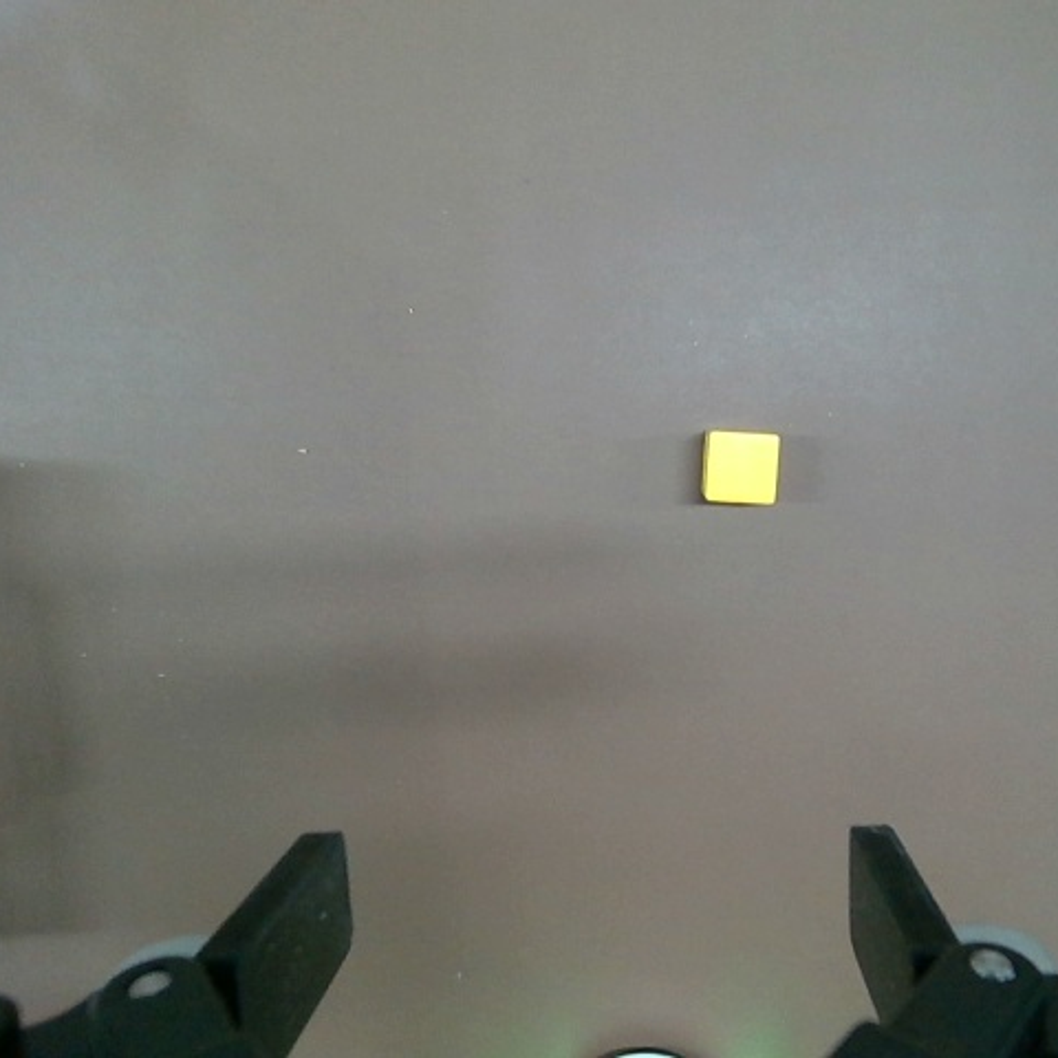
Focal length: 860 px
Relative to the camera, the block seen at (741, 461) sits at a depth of 62 centimetres.
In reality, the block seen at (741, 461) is 5 centimetres wide.
